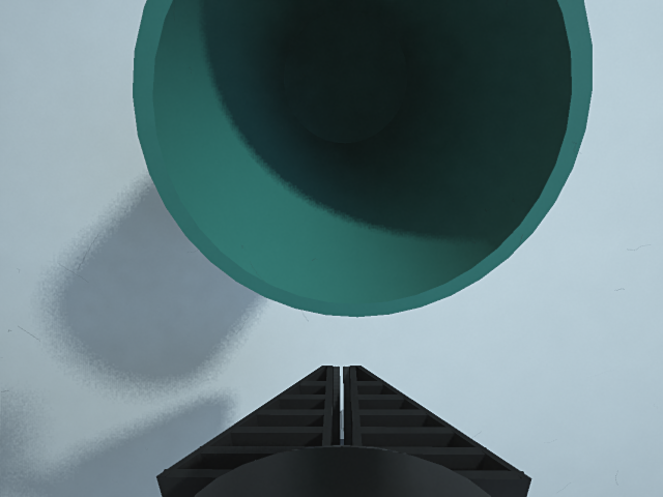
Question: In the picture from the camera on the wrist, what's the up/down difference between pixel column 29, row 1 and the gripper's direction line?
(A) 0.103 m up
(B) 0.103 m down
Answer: (A)

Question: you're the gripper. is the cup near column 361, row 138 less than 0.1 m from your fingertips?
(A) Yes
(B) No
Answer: (A)

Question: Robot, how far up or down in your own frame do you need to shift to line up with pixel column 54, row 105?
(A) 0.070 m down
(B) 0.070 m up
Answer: (B)

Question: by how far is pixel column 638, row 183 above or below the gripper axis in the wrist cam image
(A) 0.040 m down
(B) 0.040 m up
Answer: (B)

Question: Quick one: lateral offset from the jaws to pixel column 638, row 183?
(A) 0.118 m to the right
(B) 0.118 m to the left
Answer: (A)

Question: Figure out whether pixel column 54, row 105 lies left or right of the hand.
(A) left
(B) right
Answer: (A)

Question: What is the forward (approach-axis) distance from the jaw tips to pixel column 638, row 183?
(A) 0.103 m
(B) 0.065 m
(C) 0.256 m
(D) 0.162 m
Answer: (B)

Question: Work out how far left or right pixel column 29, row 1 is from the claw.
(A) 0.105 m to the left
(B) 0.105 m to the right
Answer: (A)

